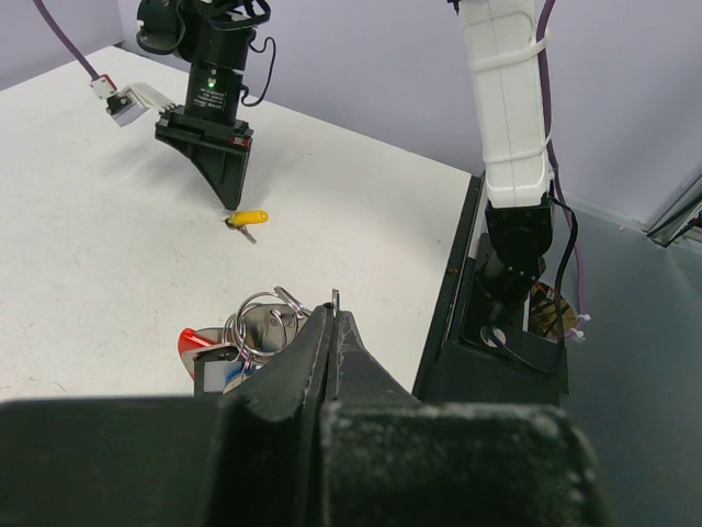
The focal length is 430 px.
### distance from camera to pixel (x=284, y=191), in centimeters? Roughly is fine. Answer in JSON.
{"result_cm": 60}

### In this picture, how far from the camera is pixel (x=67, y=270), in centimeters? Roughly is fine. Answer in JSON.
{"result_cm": 45}

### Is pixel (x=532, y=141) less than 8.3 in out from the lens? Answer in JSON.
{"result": false}

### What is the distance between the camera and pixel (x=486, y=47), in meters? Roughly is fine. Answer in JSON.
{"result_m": 0.35}

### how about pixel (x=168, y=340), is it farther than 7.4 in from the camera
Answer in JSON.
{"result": true}

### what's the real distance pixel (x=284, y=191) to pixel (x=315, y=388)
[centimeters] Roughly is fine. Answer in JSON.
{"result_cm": 54}

